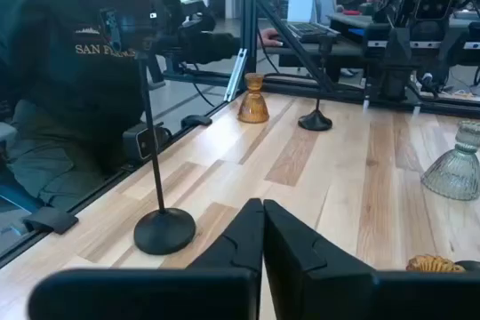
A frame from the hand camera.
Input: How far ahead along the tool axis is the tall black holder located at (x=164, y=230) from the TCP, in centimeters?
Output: Looking down the gripper's axis, the fingertips are behind the tall black holder located at (x=164, y=230) by 16.5 cm.
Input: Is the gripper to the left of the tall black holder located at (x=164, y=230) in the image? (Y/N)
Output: N
